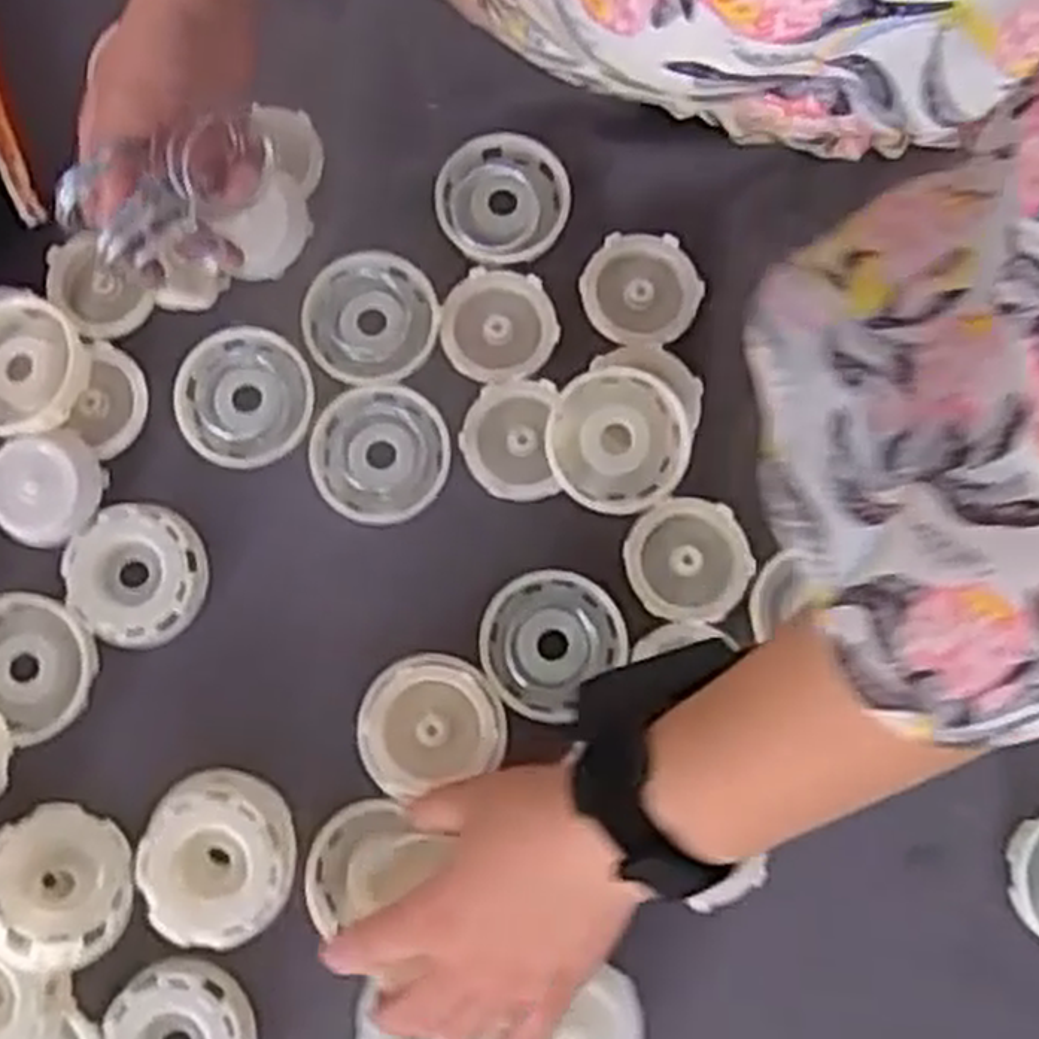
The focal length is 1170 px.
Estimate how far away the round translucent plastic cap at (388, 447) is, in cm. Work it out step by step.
Opposite edges: (307, 455), (451, 455)
Actual size ≈ 7.0 cm
Apparent size = 451 - 307 = 144 px
Depth = focal length * actual size / apparent size = 1170 * 7.0 / 144 = 56.9 cm
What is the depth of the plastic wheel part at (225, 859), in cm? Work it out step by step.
Opposite edges: (215, 769), (215, 951)
Actual size ≈ 8.0 cm
Apparent size = 951 - 769 = 182 px
Depth = focal length * actual size / apparent size = 1170 * 8.0 / 182 = 51.4 cm
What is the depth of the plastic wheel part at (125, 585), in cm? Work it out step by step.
Opposite edges: (59, 572), (210, 572)
Actual size ≈ 7.1 cm
Apparent size = 210 - 59 = 151 px
Depth = focal length * actual size / apparent size = 1170 * 7.1 / 151 = 55.0 cm
